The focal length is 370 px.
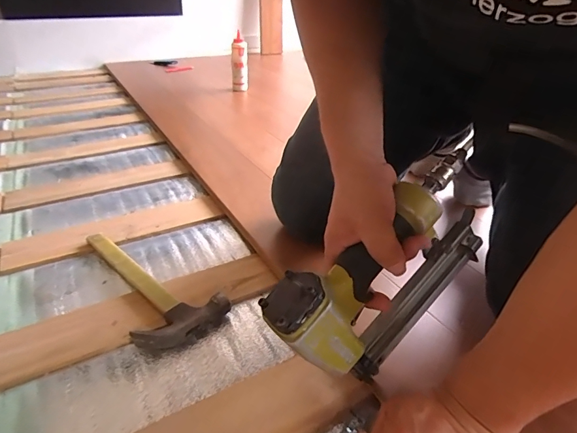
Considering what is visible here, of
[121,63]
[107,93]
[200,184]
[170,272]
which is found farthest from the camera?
[121,63]

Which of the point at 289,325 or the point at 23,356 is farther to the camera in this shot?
the point at 23,356

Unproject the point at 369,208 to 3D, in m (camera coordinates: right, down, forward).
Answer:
(0.074, -0.008, 0.352)

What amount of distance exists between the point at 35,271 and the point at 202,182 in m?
0.400

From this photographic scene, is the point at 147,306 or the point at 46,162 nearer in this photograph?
the point at 147,306

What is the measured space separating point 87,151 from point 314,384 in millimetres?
867

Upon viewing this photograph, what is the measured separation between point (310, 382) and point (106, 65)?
2065 millimetres

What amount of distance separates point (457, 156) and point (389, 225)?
11.5 cm

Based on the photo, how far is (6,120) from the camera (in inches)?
44.86

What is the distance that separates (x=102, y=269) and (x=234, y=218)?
243mm

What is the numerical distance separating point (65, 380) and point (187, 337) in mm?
145

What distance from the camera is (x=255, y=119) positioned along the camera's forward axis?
1521 mm

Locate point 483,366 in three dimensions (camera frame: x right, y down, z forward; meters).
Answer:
(0.161, 0.124, 0.326)

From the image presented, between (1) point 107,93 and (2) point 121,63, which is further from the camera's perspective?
(2) point 121,63

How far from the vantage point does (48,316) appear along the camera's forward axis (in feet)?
1.611

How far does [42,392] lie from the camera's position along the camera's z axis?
399 millimetres

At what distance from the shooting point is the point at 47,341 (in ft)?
1.484

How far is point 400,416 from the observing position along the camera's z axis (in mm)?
348

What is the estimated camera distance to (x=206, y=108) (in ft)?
4.686

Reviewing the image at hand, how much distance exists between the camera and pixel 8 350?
43.4 cm

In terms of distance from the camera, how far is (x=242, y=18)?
7.185 ft

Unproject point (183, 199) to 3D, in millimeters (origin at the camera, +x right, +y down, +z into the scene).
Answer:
(-226, -37, 784)

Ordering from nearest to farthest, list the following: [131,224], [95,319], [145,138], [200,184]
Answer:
[95,319]
[131,224]
[200,184]
[145,138]
